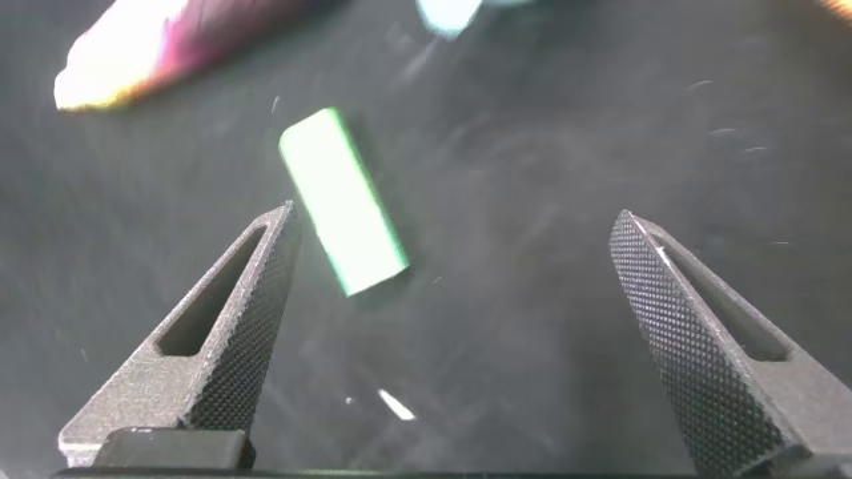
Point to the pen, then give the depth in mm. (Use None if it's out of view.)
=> None
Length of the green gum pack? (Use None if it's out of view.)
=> 82mm
